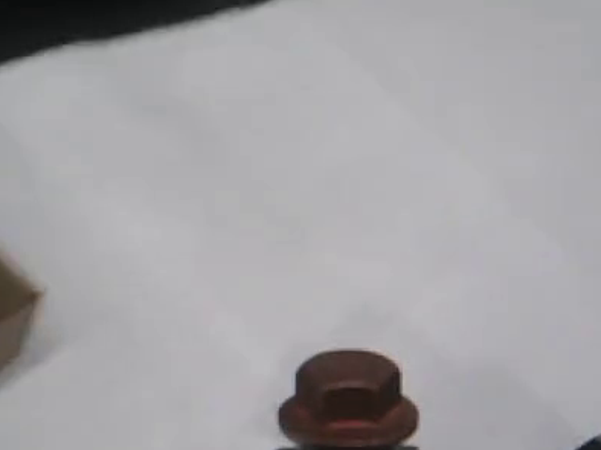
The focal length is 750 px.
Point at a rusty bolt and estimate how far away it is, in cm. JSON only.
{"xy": [348, 401], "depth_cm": 9.9}
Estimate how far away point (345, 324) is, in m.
0.581
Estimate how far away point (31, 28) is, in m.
0.620
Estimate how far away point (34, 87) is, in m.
0.574
